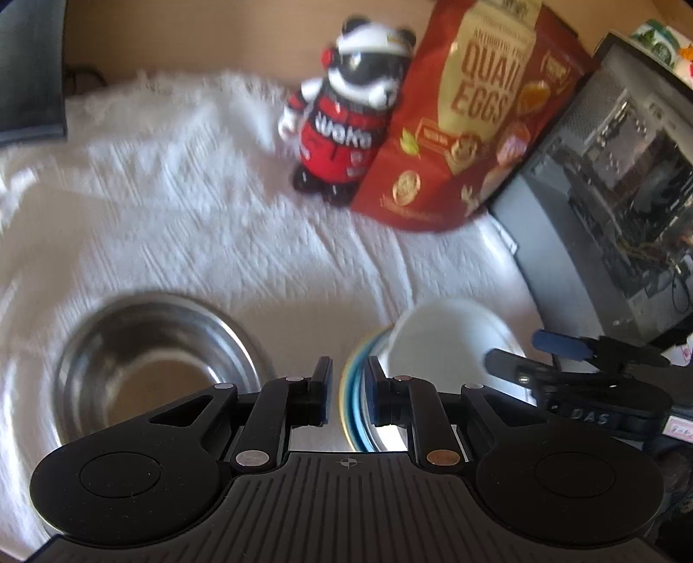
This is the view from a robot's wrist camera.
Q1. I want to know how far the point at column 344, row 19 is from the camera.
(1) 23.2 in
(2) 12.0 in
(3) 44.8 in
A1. 2

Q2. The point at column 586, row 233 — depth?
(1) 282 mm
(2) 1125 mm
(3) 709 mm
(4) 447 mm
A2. 4

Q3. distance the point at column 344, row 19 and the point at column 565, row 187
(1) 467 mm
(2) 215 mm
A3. 1

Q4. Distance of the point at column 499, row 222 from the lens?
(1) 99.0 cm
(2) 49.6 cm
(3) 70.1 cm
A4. 2

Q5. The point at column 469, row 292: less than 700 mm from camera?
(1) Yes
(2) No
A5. 1

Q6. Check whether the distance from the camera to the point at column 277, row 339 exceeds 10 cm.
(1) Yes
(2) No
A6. 1

